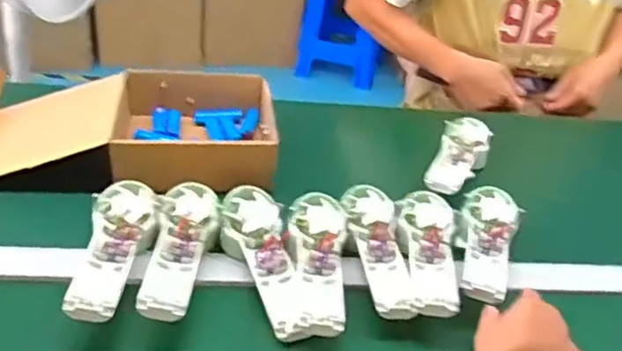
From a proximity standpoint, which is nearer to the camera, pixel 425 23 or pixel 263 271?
pixel 263 271

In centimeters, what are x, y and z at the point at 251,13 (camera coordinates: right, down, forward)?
(-24.5, -66.6, 262.0)

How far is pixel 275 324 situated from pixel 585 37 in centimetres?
82.5

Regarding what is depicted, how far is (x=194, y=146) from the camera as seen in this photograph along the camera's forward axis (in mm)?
741

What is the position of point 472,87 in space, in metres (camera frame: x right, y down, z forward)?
(0.279, -0.151, 1.099)

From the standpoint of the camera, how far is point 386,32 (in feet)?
3.762

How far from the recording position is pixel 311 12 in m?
2.562

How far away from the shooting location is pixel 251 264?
63.8 centimetres

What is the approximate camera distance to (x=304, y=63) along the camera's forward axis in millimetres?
2621

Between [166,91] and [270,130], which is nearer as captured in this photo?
[270,130]

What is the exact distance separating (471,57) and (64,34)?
1.862 metres

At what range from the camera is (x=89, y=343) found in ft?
1.905

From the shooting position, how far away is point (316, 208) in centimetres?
68.2

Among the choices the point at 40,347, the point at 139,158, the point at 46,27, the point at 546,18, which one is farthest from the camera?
the point at 46,27

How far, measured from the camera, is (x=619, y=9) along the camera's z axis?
3.764 ft

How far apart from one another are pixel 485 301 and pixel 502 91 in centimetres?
56.0

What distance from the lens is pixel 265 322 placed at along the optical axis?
60.8 cm

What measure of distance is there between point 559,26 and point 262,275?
76.8 cm

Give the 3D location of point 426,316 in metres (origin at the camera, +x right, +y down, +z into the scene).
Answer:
(0.109, 0.133, 0.600)

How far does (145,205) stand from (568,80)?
792 millimetres

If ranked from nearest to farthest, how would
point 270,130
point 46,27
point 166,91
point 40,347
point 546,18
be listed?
point 40,347
point 270,130
point 166,91
point 546,18
point 46,27

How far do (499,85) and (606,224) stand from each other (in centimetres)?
29.1

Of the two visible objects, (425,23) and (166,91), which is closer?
(166,91)
